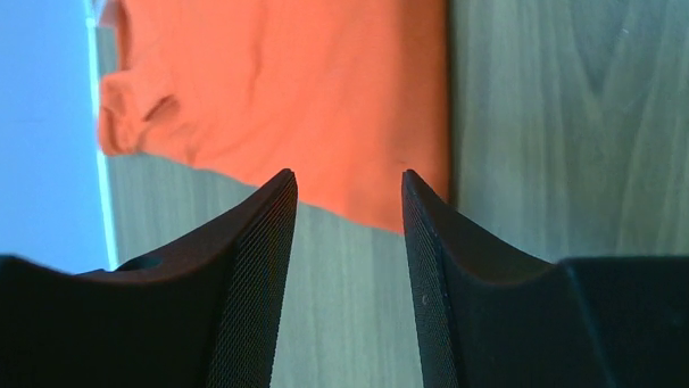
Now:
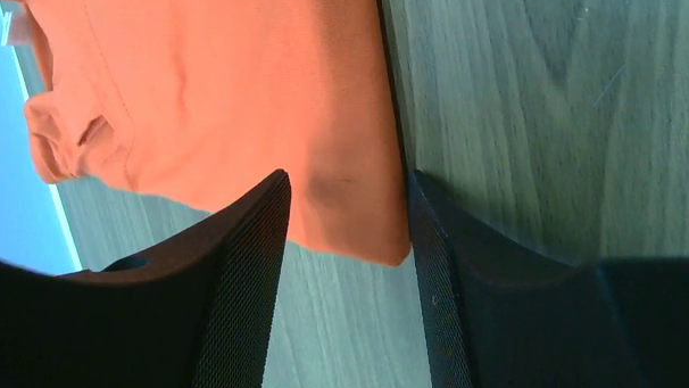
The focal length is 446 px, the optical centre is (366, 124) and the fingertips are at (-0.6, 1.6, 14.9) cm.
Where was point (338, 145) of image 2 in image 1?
[394, 132]
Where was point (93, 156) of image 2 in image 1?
[155, 132]
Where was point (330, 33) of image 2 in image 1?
[402, 34]
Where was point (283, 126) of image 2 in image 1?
[345, 115]
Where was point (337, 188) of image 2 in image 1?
[388, 170]
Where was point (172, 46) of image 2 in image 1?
[253, 36]
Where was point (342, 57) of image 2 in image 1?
[410, 55]
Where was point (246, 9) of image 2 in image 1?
[328, 10]
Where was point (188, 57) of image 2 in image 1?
[266, 48]
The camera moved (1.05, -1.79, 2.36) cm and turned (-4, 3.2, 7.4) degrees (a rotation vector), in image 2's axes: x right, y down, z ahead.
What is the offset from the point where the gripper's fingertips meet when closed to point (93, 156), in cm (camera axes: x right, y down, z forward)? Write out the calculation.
In image 1: (155, 132)
Lens distortion: small
Corrected for the turn = (155, 132) rotated by (4, -3.2, -7.4) degrees = (125, 130)
Shift in x = 125 - 93 = 32 px
Pixels from centre = 125 - 366 = -241 px
Depth = (focal length · move right - pixels from centre · move ahead) / shift = (446 · 1.05 - (-241) · 2.36) / 32 = (468.3 - (-568.76)) / 32 = 1037.06 / 32 = 32.4 cm
Right of the camera ≈ -20.0 cm
Down from the camera ≈ 2.3 cm
Offset = (right, down, depth) - fingertips = (-20.0, 2.3, 32.4) - (-0.6, 1.6, 14.9) = (-19.4, 0.7, 17.5) cm
Between the fingers? no
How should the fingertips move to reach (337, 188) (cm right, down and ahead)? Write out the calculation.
In image 1: (388, 170)
Lens distortion: small
Corrected for the turn = (388, 170) rotated by (4, -3.2, -7.4) degrees = (367, 137)
Shift in y = 137 - 188 = -51 px
Pixels from centre = 137 - 124 = 13 px
Depth = (focal length · move down - pixels from centre · move ahead) / shift = (446 · (-1.79) - 13 · 2.36) / (-51) = (-798.34 - 30.68) / (-51) = -829.02 / (-51) = 16.3 cm
Right of the camera = (x - centre x) · depth / focal length = (337 - 366) · 16.3 / 446 = -1.1 cm
Down from the camera = (y - centre y) · depth / focal length = (188 - 124) · 16.3 / 446 = 2.3 cm
Offset = (right, down, depth) - fingertips = (-1.1, 2.3, 16.3) - (-0.6, 1.6, 14.9) = (-0.5, 0.7, 1.4) cm
Between the fingers? maybe
